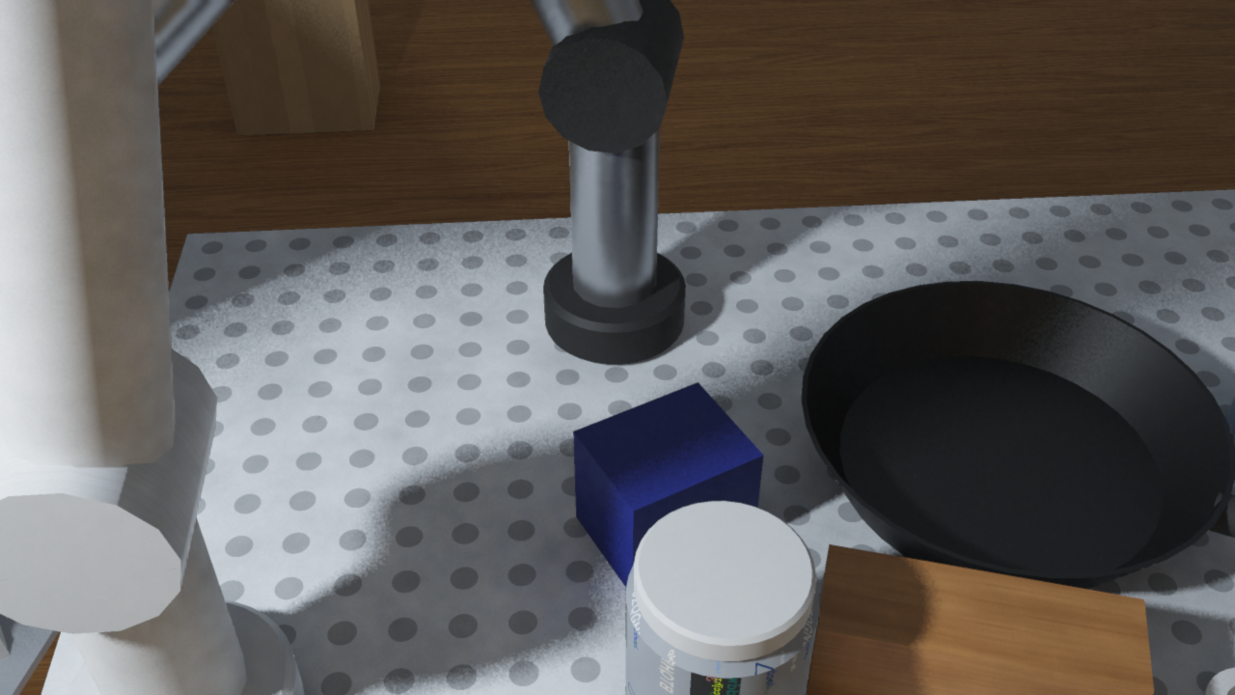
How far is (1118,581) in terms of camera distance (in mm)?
675

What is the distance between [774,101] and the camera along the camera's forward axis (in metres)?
2.555

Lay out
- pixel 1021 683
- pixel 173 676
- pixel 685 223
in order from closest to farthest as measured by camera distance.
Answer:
pixel 173 676, pixel 1021 683, pixel 685 223

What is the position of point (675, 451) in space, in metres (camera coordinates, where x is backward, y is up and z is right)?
(-0.653, -0.054, 0.031)

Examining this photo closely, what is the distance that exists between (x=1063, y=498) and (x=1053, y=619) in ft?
0.460

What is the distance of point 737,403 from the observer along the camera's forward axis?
0.780 meters

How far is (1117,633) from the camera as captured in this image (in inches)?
23.01

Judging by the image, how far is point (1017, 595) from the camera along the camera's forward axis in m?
0.601

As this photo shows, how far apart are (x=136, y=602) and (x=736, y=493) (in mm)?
309

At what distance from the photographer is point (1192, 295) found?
0.860 metres

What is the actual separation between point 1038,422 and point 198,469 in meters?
0.502

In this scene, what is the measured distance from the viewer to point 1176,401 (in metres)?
0.737

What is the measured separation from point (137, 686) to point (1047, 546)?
1.546ft

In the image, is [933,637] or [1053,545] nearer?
[933,637]

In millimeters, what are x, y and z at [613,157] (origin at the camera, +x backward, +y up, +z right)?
(-721, 110, -3)

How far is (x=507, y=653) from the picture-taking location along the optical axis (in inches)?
25.21

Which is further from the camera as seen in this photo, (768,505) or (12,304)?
(768,505)
